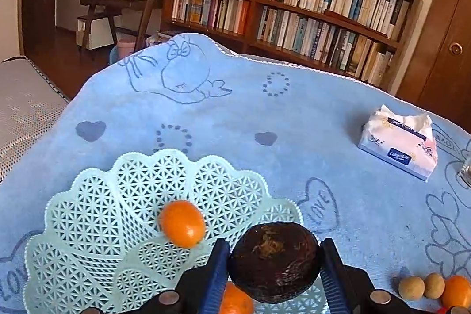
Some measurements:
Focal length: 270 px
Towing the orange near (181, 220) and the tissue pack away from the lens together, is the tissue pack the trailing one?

no

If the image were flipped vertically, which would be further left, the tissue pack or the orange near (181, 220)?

the orange

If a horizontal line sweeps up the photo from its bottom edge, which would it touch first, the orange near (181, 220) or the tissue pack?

the orange

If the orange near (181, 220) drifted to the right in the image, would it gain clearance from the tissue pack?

no

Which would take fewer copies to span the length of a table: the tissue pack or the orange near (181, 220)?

the tissue pack

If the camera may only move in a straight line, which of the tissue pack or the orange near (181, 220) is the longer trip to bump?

the tissue pack

